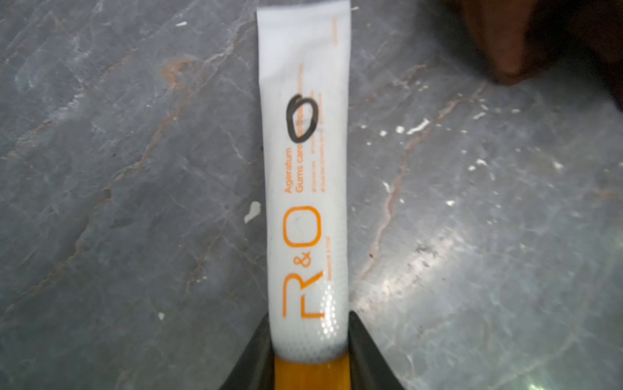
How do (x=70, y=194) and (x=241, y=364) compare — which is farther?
(x=70, y=194)

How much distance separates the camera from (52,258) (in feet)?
0.355

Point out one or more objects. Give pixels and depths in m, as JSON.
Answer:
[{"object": "toothpaste tube", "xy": [305, 169], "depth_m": 0.086}]

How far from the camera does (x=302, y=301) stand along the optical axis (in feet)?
0.245

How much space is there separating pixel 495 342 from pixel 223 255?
144 mm

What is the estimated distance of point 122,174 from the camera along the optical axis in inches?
4.44

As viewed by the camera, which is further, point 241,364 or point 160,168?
point 160,168

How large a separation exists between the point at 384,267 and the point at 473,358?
0.061m

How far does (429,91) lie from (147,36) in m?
0.158

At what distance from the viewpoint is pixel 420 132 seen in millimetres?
119

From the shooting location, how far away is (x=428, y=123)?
12.0cm

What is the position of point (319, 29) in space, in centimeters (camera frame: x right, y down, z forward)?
(0.5, -7.7, 10.7)

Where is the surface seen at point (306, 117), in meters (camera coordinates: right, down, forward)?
(-0.001, -0.031, 0.091)

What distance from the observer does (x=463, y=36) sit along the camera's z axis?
0.125 meters

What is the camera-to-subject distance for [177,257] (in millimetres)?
110

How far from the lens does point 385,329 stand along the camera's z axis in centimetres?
11.0

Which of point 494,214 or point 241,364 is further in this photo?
point 494,214

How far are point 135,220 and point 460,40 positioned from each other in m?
0.199
